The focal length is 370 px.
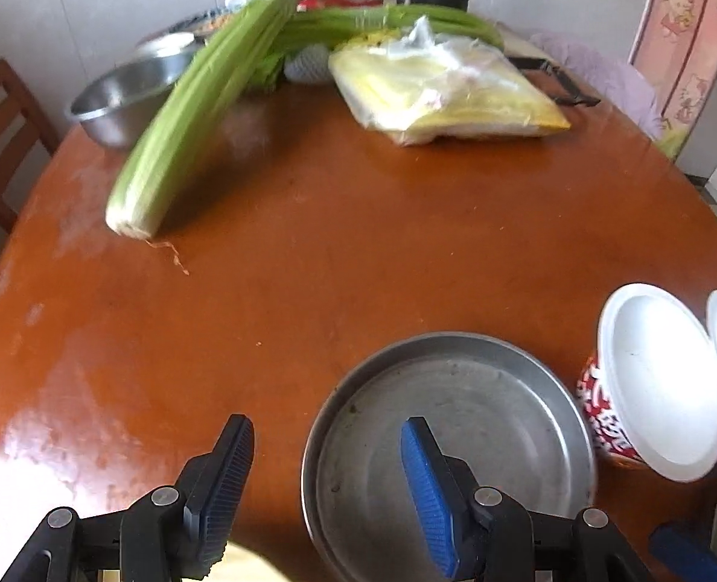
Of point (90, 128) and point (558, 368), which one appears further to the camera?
point (90, 128)

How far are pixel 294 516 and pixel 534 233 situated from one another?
0.248 m

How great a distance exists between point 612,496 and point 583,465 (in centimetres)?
4.6

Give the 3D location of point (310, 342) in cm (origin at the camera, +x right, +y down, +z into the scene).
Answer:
(-2.6, 2.8, 19.9)

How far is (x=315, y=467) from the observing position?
14.7cm

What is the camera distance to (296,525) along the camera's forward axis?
143 millimetres

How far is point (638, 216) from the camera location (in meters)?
0.293

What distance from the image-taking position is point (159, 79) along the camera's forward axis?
336 millimetres

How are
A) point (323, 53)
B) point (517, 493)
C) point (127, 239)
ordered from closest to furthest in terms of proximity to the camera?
point (517, 493)
point (127, 239)
point (323, 53)

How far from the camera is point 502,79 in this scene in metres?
0.309

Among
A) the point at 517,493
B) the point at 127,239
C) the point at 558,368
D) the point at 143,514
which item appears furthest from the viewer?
the point at 127,239

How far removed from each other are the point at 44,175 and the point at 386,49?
402 millimetres

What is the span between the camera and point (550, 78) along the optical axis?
1.558ft

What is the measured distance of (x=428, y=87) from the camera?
262 mm

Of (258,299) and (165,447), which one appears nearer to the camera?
(165,447)

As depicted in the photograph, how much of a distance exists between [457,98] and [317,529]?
0.311 metres

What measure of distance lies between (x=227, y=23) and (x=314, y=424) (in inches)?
13.50

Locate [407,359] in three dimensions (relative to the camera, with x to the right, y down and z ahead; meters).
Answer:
(0.024, 0.034, 0.182)

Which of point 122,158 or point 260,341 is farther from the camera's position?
point 122,158

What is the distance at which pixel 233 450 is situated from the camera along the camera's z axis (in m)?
0.091

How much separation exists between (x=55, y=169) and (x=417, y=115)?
0.394m

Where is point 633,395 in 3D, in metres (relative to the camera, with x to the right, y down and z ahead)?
(0.173, 0.059, 0.178)

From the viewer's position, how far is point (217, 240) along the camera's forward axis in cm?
23.9
